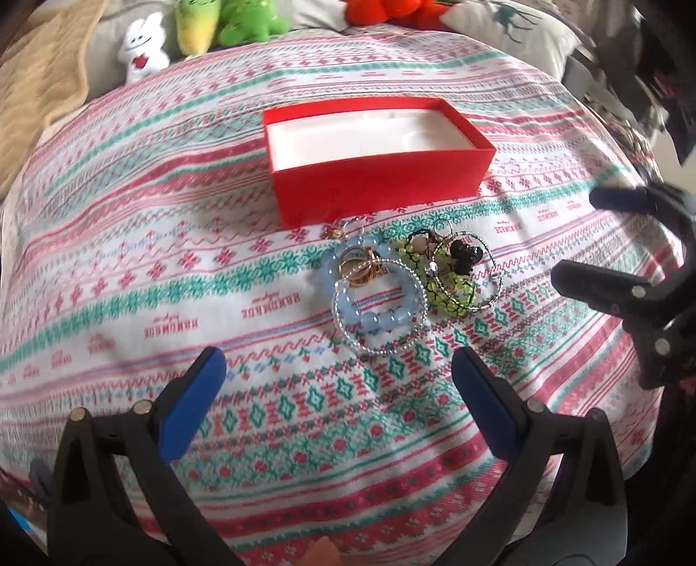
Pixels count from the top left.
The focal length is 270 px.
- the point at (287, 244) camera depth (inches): 7.6
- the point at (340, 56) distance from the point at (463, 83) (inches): 8.4
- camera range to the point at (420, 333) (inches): 6.5
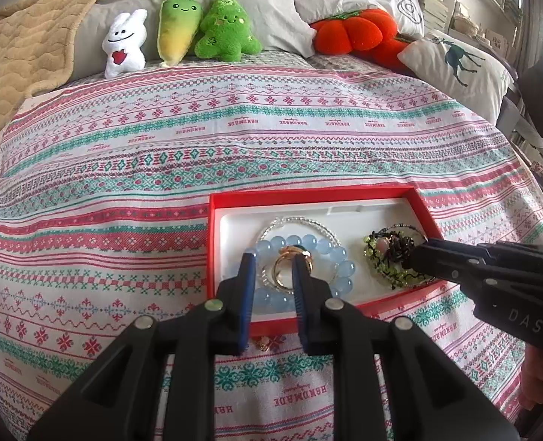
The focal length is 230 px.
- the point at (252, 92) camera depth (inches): 12.2
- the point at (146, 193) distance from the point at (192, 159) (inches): 2.4
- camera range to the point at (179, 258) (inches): 7.3
